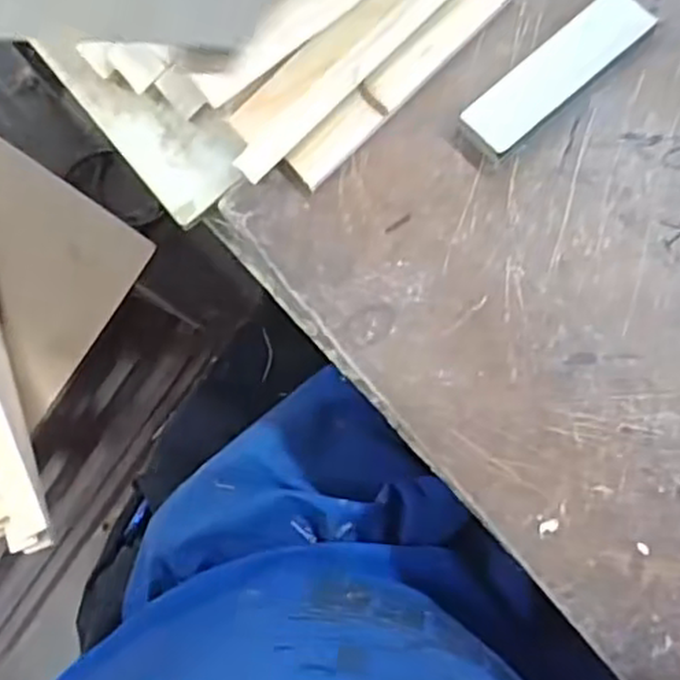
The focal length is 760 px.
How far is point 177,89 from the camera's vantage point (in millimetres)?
443

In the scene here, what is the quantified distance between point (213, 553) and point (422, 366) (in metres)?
0.18

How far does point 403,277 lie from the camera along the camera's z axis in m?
0.42

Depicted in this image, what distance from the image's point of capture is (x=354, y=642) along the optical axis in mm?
357

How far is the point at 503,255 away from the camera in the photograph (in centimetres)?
41.8

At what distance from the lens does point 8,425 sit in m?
0.68

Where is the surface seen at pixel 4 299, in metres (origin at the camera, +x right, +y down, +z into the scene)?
(-0.330, -0.040, 0.744)

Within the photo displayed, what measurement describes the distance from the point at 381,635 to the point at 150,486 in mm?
221

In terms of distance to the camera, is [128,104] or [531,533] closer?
[531,533]

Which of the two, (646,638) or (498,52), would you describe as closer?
(646,638)

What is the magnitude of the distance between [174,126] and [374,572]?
0.957 ft

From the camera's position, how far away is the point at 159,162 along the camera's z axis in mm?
451

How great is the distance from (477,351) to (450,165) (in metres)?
0.11

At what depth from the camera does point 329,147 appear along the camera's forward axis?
42.5 cm

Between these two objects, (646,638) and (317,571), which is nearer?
(646,638)

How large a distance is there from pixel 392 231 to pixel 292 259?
58 millimetres

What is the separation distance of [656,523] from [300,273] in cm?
22.7

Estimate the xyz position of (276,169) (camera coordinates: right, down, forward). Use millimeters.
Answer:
(-36, -96, 430)

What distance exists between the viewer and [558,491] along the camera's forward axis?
0.40 metres

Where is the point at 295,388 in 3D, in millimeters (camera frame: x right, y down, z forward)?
(-32, 35, 542)

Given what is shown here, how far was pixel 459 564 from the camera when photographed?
19.66 inches
